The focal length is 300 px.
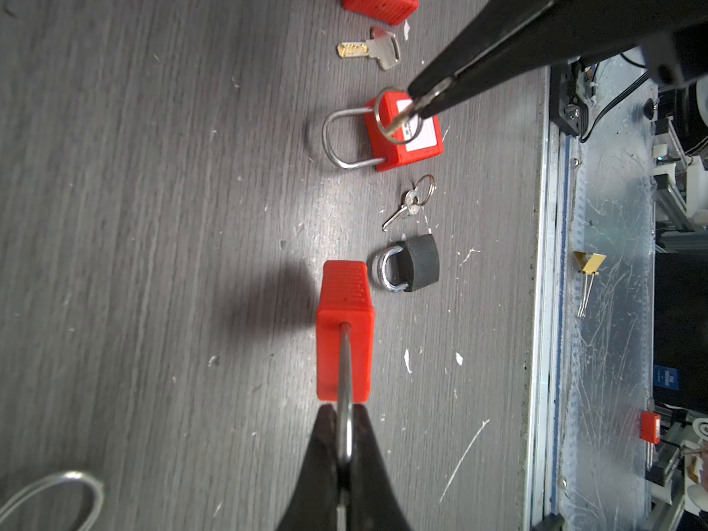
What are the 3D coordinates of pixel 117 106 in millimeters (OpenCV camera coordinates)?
(-90, -56, 106)

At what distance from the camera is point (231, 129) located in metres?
0.131

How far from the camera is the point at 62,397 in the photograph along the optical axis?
3.91 inches

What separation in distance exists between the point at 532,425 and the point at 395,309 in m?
0.237

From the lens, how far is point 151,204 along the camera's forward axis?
0.372 feet

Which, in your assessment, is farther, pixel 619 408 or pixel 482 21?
pixel 619 408

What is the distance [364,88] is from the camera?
17.8 cm

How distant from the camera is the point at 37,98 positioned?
93 millimetres

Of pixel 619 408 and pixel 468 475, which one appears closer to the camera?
pixel 468 475

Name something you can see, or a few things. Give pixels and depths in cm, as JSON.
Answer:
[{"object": "steel shackle", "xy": [345, 427], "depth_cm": 7.7}]

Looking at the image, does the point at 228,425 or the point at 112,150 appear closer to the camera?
the point at 112,150

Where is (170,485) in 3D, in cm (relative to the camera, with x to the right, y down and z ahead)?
(-7.5, 8.4, 12.1)

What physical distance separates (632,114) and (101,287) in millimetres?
792

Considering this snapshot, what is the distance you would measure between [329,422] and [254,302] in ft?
0.241

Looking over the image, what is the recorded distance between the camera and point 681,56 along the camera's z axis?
0.322ft

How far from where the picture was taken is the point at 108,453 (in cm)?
10.8

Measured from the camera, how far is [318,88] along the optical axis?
6.25 inches

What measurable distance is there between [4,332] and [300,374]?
0.111m
